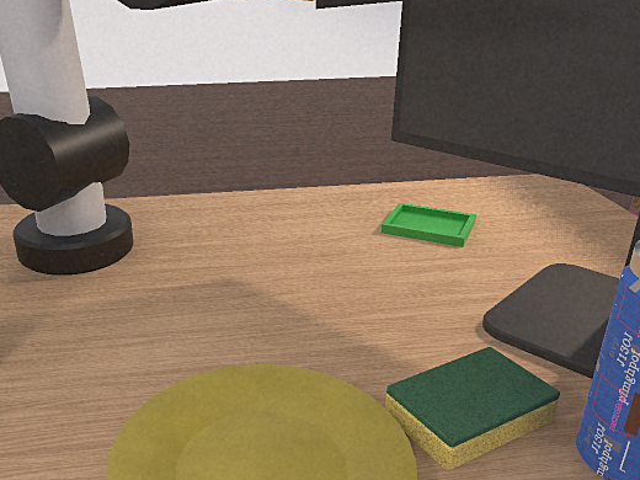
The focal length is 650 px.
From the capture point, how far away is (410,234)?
2.468 feet

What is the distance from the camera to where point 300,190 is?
35.01 inches

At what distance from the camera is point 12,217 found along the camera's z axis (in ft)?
2.561

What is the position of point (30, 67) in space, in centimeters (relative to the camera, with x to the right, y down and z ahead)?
(-27.0, -16.1, 58.4)

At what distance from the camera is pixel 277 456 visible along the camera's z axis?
1.384 feet

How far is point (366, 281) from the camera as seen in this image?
656 millimetres

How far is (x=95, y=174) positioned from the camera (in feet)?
2.109

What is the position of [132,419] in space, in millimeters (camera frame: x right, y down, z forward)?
(-129, 123, 430)

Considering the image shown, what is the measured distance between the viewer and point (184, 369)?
50.9 cm

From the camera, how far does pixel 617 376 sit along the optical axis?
396 mm

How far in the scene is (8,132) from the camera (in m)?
0.600

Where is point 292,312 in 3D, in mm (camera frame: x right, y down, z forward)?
(-26, 67, 597)

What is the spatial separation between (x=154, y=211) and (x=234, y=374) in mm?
384
